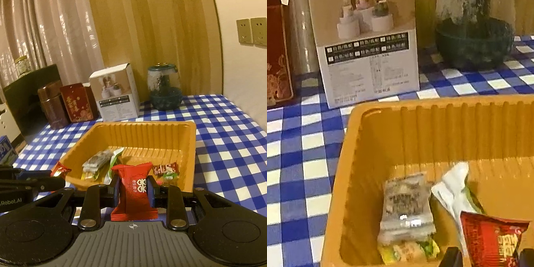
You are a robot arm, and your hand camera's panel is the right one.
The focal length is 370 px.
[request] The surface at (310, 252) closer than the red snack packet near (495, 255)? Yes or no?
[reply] no
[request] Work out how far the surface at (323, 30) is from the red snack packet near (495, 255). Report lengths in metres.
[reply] 0.385 metres
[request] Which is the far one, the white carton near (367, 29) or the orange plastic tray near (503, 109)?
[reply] the white carton
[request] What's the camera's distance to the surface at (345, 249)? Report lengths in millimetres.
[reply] 240 millimetres
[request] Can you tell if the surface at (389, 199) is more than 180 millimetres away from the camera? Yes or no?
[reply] yes
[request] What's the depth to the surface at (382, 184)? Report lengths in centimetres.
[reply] 36.6 centimetres
